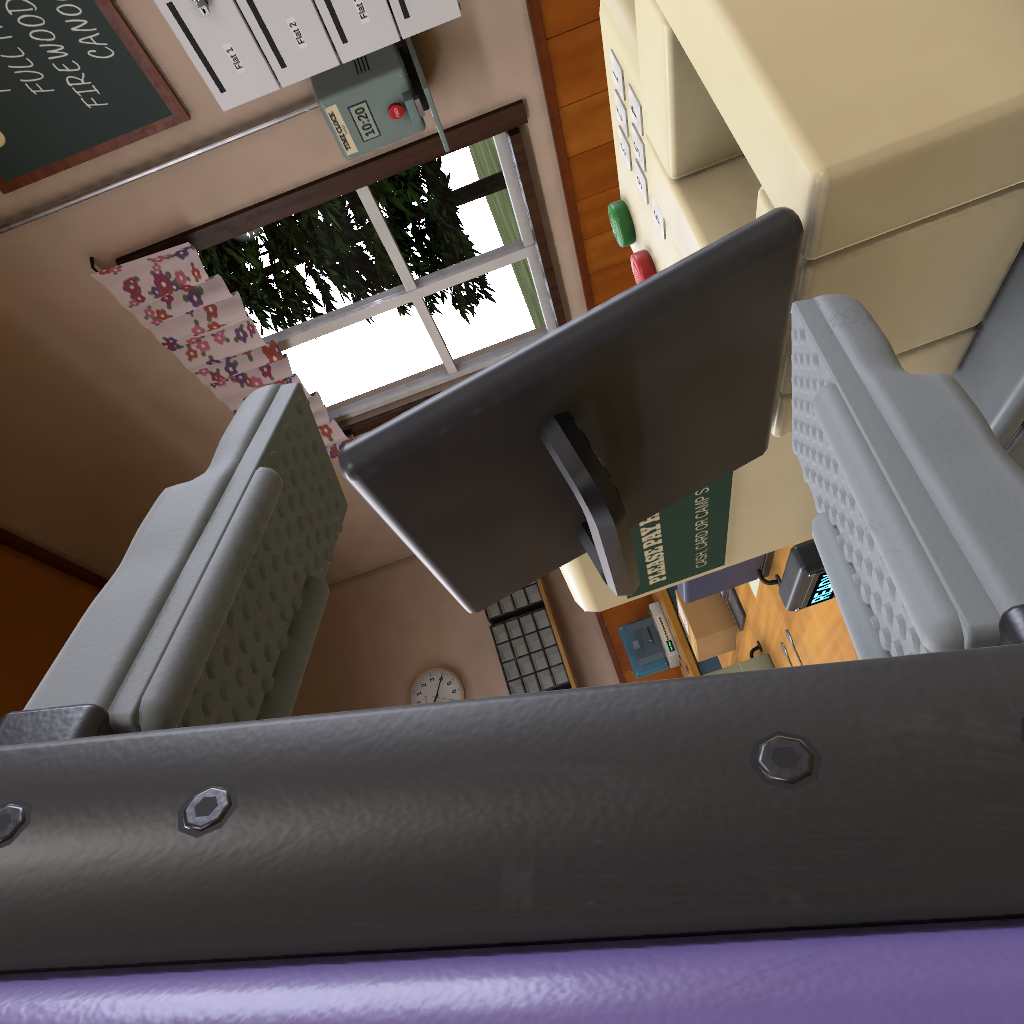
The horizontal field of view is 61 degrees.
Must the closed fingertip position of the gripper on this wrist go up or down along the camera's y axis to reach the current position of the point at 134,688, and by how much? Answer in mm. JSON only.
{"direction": "down", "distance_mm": 37}

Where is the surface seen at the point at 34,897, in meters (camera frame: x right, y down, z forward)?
(-0.035, 0.028, 0.063)

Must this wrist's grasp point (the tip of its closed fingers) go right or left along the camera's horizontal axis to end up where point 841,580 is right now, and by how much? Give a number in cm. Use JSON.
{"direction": "right", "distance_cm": 3.9}

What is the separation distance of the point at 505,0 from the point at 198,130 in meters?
0.808

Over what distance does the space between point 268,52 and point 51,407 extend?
1584mm

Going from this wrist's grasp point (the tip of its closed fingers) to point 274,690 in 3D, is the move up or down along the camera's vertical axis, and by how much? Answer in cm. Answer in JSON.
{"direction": "down", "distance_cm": 4.3}

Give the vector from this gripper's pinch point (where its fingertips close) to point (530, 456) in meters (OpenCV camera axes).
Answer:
(-0.002, 0.003, 0.069)

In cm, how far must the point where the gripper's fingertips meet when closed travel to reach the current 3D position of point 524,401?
4.6

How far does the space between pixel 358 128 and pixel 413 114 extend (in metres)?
0.140

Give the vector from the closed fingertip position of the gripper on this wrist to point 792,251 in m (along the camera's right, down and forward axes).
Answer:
(0.058, -0.042, 0.045)

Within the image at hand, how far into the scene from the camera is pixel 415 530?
0.225 metres

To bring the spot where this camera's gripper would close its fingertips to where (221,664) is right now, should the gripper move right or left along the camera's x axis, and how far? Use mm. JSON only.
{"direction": "left", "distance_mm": 44}

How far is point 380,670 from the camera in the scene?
177.01 inches

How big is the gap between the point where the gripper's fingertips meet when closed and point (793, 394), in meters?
0.042

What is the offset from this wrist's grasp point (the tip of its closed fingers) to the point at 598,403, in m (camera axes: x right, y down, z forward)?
(0.015, -0.009, 0.062)

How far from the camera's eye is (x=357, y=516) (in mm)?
4128

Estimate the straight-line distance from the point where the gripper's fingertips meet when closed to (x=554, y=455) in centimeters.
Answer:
5.7

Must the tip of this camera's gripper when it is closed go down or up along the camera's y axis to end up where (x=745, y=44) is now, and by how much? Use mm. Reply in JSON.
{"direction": "up", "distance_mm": 96}

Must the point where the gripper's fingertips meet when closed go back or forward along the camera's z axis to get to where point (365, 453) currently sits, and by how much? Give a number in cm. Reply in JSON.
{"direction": "forward", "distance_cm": 4.0}

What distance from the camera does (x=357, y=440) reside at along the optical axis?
0.639ft
